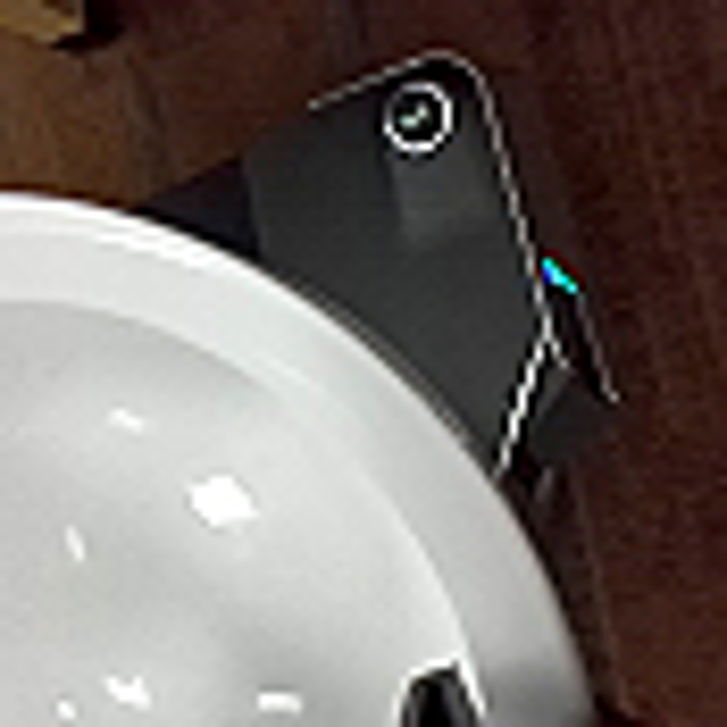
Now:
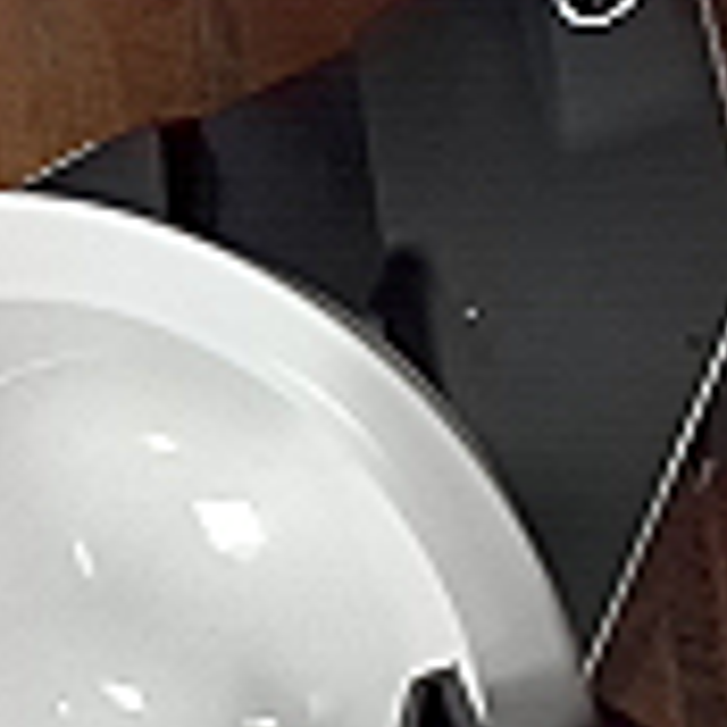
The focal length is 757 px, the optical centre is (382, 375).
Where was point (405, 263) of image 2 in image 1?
hidden
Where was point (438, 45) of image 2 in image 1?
[307, 162]
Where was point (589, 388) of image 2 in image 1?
hidden
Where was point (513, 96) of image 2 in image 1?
[365, 204]
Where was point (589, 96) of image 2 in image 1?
[420, 205]
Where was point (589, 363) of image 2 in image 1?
hidden
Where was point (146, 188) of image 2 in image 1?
hidden
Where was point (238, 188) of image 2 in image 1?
hidden
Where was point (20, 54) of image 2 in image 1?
out of view
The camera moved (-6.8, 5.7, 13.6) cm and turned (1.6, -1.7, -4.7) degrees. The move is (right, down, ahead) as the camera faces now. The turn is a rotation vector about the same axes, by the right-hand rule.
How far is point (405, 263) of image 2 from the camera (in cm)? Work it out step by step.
Same point in image 1: hidden, so can't triangulate
Estimated depth ≈ 50.3 cm
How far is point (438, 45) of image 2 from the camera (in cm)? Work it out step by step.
Same point in image 1: (307, 162)
Lens distortion: small
Corrected for the turn = (307, 162) rotated by (-1.6, 1.7, 4.7) degrees = (347, 181)
Parallax in y = 181 − 45 = 136 px
Pixels from centre = 181 − 375 = -194 px
Depth = (focal length × move down − pixels from centre × move ahead) ÷ parallax = (757 × 5.7 − (-194) × 13.6) ÷ 136 = (4314.9 − (-2638.4)) ÷ 136 = 6953.3 ÷ 136 = 51.1 cm
